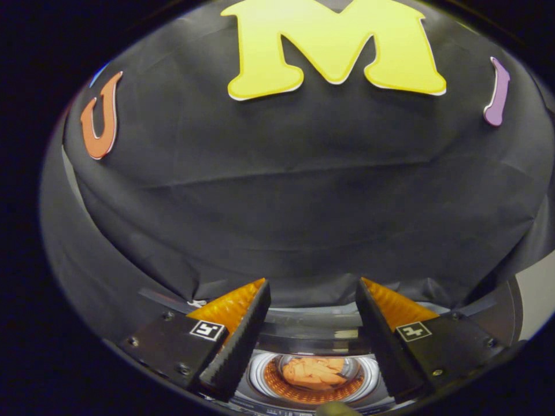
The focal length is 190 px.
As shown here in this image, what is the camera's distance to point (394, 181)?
1.112 feet

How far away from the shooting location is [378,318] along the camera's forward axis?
0.08 meters

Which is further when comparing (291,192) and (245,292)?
(291,192)

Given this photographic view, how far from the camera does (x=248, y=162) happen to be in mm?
363

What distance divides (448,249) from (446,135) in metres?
0.49

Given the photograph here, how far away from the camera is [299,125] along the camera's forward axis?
0.952 ft

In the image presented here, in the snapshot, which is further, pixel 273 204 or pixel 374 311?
pixel 273 204

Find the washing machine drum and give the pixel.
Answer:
[312, 378]

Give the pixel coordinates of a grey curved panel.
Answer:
(543, 282)

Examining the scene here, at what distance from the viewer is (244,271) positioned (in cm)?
66.7

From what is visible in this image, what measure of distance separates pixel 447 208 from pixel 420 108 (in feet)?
1.10

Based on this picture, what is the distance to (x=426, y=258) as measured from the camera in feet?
1.59

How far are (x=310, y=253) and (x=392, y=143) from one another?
1.362ft

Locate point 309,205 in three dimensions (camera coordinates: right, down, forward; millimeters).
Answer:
(72, -5, 416)

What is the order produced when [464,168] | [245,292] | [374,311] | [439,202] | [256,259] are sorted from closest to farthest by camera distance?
1. [374,311]
2. [245,292]
3. [464,168]
4. [439,202]
5. [256,259]

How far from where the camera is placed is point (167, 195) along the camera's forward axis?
1.515ft

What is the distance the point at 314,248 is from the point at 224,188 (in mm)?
312

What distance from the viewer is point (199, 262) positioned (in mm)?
681

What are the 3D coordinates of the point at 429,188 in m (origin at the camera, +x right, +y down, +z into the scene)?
(0.354, -0.056, 0.331)
